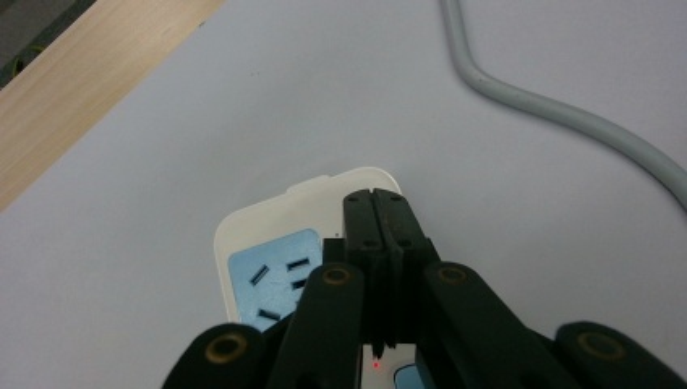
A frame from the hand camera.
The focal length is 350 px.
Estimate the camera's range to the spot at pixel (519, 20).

6.2in

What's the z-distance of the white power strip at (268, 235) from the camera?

4.9in

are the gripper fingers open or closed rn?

The gripper fingers are closed, with their tips together.

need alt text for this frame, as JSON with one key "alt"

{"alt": "Black robot gripper above a white power strip with a blue socket panel, with a grey cable nearby"}

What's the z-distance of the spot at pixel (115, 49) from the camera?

8.7in

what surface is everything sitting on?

a plain, pale grey-white surface

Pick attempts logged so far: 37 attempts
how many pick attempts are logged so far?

37 attempts

